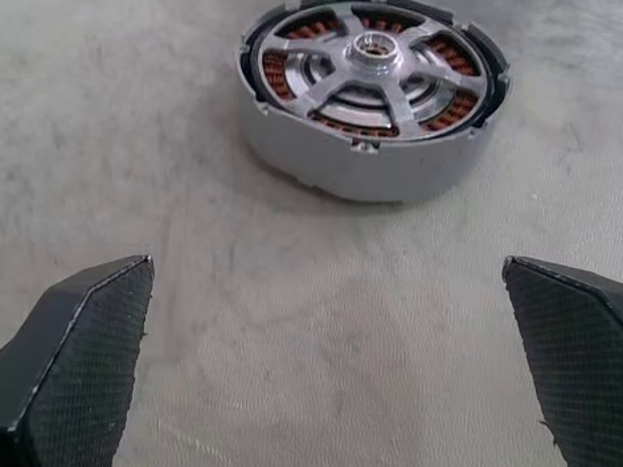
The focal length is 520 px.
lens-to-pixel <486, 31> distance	0.244 m
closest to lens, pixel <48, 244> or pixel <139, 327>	pixel <139, 327>
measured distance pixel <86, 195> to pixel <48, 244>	0.021 m
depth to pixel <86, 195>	0.163 m
